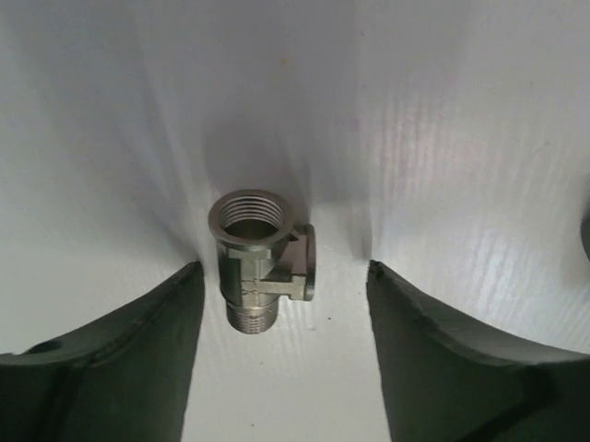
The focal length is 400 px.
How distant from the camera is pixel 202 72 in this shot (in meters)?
0.104

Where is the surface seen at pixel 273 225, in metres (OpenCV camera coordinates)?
(-0.007, 0.001, 0.128)

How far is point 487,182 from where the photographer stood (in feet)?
0.437

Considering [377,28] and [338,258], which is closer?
[377,28]

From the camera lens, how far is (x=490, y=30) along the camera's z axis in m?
0.102

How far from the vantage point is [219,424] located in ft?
0.756

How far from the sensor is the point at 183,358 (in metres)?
0.117

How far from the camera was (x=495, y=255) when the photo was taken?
6.14 inches

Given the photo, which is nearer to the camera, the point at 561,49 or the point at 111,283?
the point at 561,49

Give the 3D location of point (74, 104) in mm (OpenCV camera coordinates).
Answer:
(-60, -32, 106)

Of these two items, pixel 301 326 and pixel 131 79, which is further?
pixel 301 326

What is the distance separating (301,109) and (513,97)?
61 mm

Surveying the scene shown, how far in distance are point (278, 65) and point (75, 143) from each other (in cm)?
6.3

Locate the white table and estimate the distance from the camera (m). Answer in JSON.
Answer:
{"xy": [468, 138], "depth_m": 0.122}

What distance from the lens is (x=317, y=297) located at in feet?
0.540

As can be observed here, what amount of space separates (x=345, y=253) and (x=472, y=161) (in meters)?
0.054

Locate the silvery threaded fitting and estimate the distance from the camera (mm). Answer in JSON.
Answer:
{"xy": [258, 262], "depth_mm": 120}

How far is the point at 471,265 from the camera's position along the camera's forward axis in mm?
159
